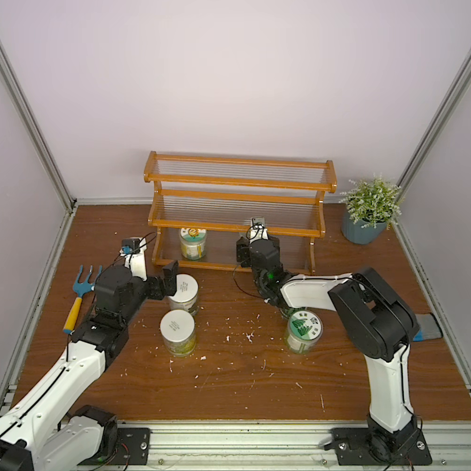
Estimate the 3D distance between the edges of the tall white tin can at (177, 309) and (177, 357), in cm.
12.0
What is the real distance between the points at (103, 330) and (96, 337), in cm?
2.0
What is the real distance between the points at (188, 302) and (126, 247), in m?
0.272
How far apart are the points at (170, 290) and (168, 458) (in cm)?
36.4
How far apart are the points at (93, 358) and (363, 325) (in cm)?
43.3
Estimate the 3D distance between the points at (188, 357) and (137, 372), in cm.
13.2
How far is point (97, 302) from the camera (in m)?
0.611
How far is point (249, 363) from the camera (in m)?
0.868
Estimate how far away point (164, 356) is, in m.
0.882
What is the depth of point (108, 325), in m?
0.623
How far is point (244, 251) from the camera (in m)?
0.905
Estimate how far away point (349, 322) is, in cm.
55.1
